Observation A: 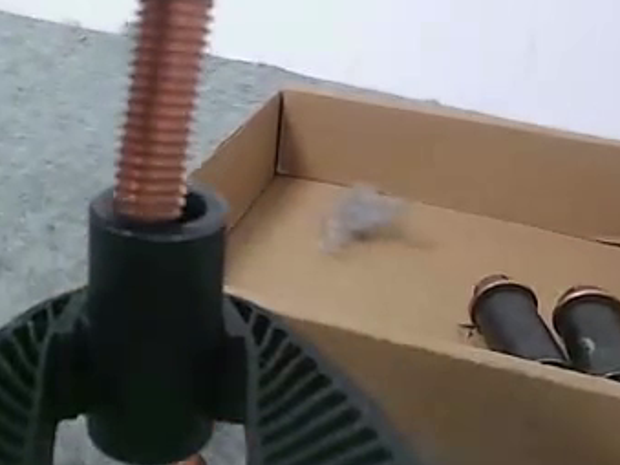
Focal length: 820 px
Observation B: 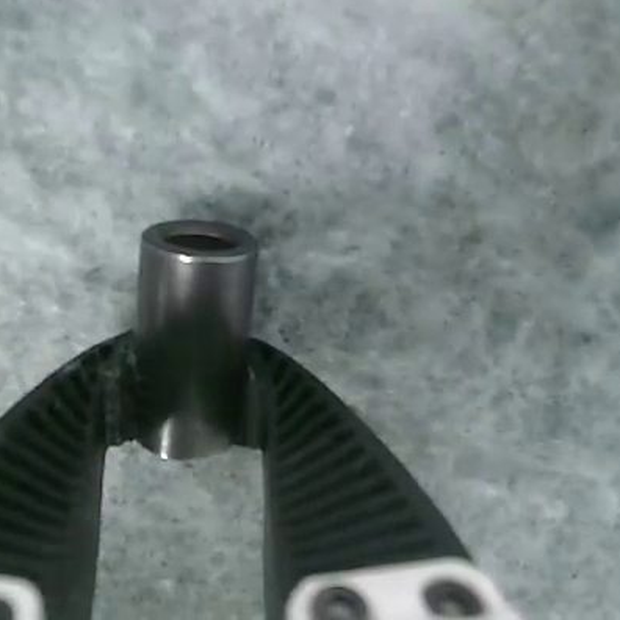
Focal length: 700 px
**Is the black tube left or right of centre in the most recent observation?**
left

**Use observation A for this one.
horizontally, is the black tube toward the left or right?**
left

